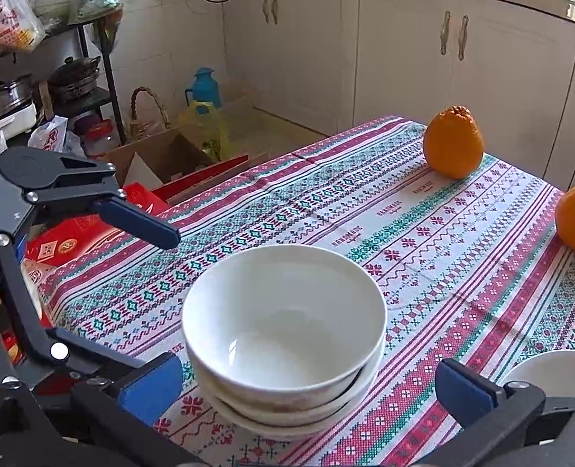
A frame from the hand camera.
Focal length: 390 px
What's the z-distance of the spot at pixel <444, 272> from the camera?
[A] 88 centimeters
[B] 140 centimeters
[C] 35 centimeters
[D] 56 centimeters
[C] 35 centimeters
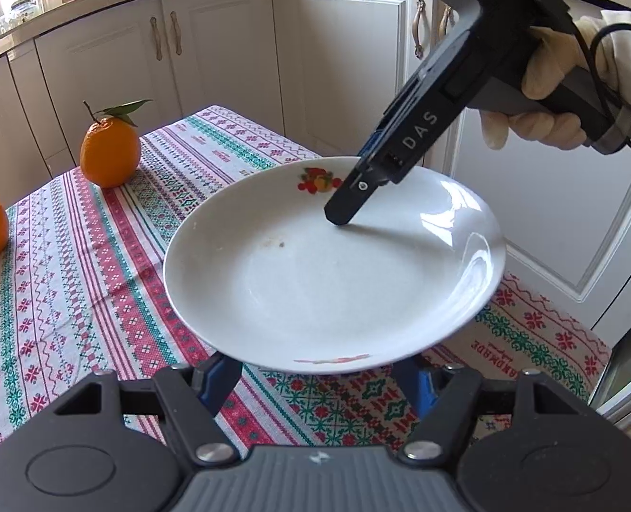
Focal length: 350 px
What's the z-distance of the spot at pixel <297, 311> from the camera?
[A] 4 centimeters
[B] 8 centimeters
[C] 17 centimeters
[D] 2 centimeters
[C] 17 centimeters
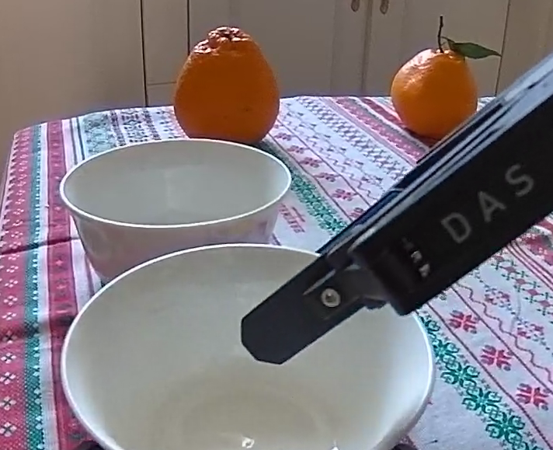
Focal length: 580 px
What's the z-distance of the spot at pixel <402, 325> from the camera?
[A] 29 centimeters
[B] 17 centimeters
[B] 17 centimeters
